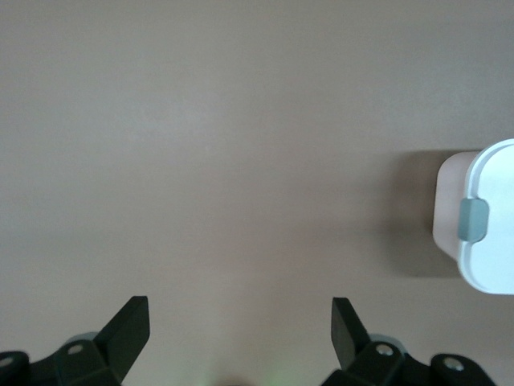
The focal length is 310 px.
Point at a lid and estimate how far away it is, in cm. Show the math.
Position in the image: (486, 219)
Edge pixels: (486, 149), (486, 292)
Span in pixels = 292 - 149 = 143 px
Actual span ≈ 22.0 cm
Depth = focal length × actual span / span in pixels = 310 × 22.0 / 143 = 47.7 cm
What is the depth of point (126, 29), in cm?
57.6
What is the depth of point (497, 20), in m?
0.558
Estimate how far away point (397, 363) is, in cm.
9.8
